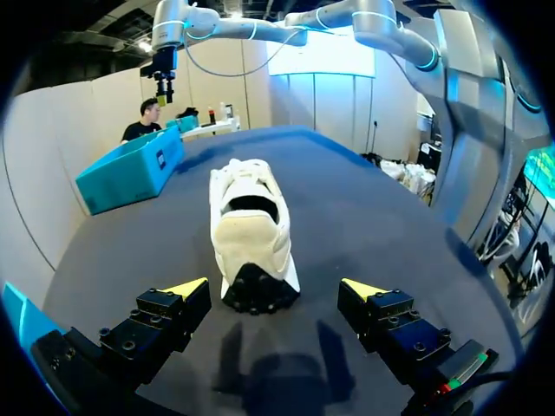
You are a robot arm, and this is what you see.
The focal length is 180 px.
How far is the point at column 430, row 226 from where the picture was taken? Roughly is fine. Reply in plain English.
27cm, roughly.
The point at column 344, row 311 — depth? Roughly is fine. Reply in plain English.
Roughly 10cm.
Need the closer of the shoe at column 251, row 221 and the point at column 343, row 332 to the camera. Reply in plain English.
The shoe at column 251, row 221 sits closer.
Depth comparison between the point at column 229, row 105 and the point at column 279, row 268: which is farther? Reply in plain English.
Probably the point at column 229, row 105.
